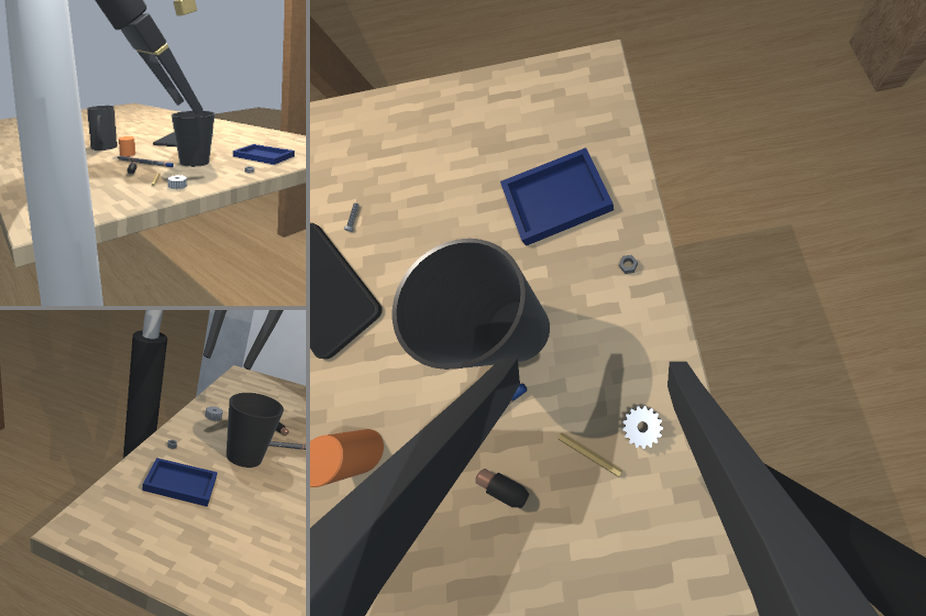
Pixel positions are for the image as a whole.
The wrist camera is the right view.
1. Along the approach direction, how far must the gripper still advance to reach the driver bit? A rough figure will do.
0.07 m
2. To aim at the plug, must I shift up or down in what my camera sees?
down
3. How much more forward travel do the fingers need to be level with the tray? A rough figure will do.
0.22 m
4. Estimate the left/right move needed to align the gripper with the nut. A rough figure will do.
0.02 m right
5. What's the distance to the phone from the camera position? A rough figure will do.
0.31 m
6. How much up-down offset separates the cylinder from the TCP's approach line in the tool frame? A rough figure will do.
0.11 m down
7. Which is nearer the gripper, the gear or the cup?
the gear
